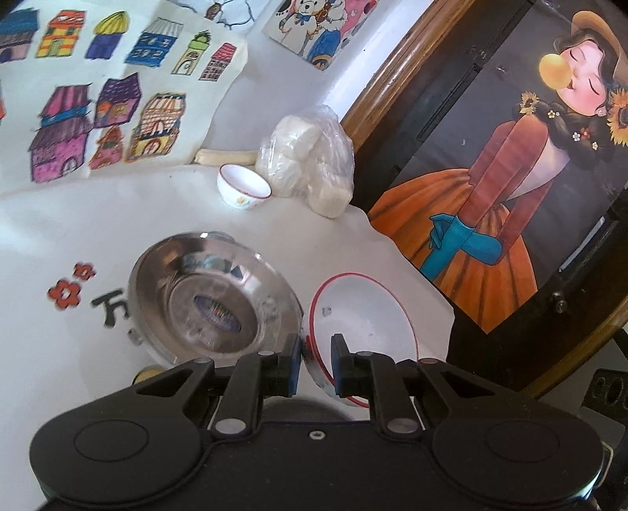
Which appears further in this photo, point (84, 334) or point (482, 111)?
point (482, 111)

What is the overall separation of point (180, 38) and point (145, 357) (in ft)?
1.085

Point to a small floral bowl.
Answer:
[243,191]

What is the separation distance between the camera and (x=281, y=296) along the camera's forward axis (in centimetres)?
29.0

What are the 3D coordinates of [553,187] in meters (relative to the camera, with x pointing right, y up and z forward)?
(0.712, 0.250, 0.641)

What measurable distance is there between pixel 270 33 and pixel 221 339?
1.362 feet

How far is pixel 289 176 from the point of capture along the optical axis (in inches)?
19.11

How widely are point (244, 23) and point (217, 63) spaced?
0.067 meters

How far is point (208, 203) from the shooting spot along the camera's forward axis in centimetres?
37.0

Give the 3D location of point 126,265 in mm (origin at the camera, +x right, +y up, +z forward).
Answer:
(-176, 5, 233)

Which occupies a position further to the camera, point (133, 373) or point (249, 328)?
point (249, 328)

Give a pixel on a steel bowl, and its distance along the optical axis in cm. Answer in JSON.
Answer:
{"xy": [212, 299], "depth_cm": 26.0}

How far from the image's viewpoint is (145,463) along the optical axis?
4.1 centimetres

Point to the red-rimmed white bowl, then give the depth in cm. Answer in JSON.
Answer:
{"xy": [363, 315], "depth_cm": 19.2}

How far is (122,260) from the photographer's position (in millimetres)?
233

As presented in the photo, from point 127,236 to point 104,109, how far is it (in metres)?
0.148

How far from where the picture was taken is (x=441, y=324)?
0.528 metres

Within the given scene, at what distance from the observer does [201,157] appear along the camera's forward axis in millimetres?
406

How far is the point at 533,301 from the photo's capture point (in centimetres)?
78.1

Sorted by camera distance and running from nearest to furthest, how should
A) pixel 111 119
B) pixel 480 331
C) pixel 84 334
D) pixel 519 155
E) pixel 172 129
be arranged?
pixel 84 334 < pixel 111 119 < pixel 172 129 < pixel 519 155 < pixel 480 331
